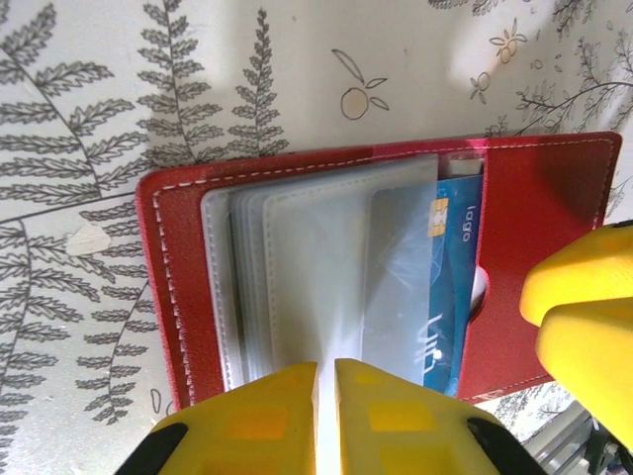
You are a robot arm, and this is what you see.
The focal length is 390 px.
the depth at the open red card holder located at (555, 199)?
That's 136 mm.
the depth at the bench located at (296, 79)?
That's 87 mm.
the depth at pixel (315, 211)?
That's 84 mm.
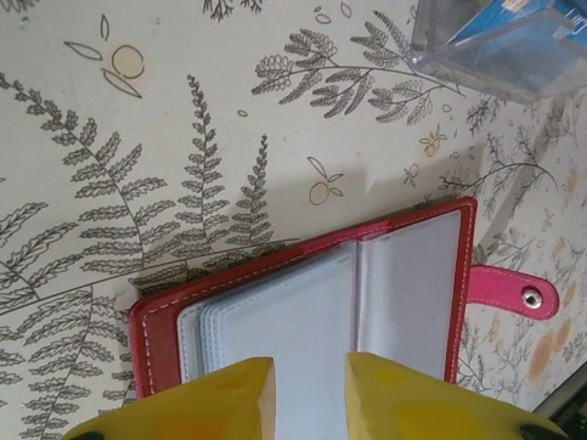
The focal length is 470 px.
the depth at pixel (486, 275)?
That's 237 mm.
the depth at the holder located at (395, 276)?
That's 186 mm.
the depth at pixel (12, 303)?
That's 104 mm.
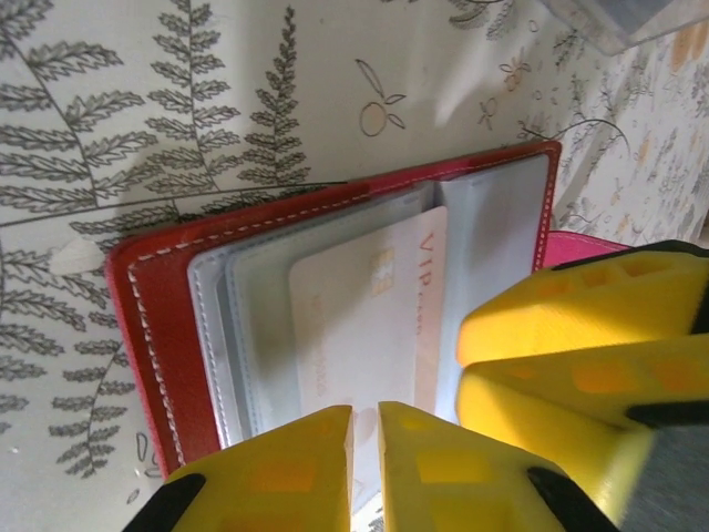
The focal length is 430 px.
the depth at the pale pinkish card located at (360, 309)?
That's 108 mm.
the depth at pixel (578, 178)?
That's 203 mm.
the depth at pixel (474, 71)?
That's 124 mm.
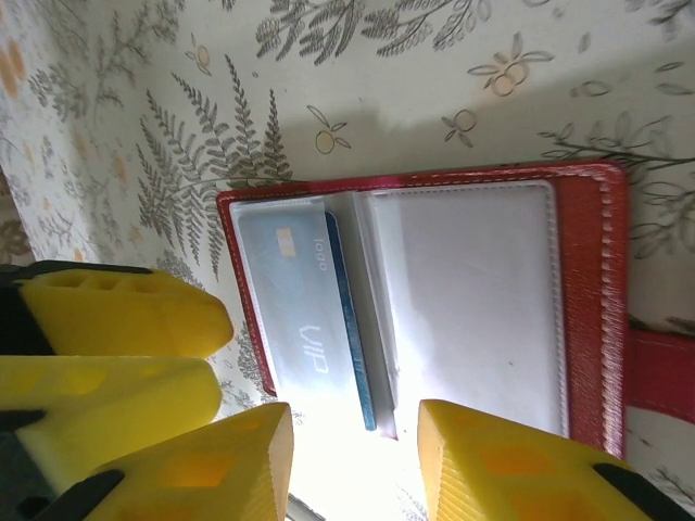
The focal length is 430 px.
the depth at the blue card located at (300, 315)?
That's 167 mm.
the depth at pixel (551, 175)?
That's 94 mm.
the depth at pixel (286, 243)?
That's 159 mm.
